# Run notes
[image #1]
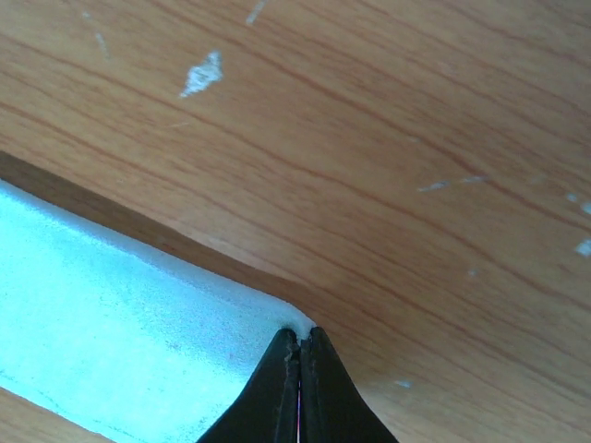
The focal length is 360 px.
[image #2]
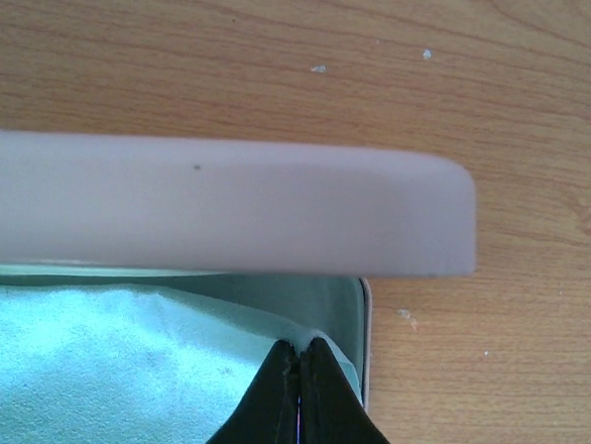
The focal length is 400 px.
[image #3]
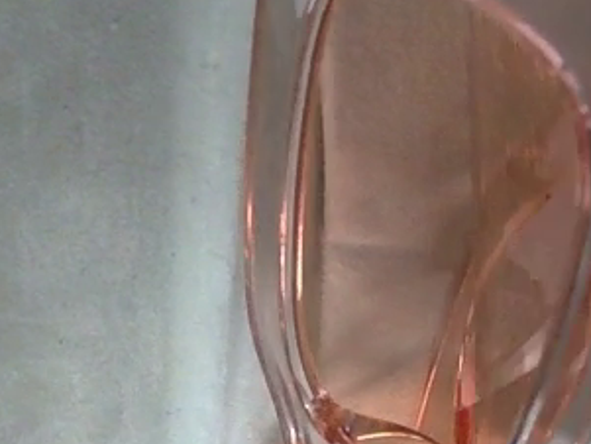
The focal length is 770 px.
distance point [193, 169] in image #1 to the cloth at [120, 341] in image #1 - 5.5 centimeters.
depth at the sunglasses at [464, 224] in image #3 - 9.5 centimeters.
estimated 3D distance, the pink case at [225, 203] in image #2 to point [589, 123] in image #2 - 12.4 centimeters.
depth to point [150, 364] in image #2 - 12.3 centimeters.
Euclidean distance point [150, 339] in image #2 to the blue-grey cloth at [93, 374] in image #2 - 2.1 centimeters.
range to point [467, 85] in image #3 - 9.0 centimeters.
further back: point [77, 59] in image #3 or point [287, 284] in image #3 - Point [287, 284] in image #3.
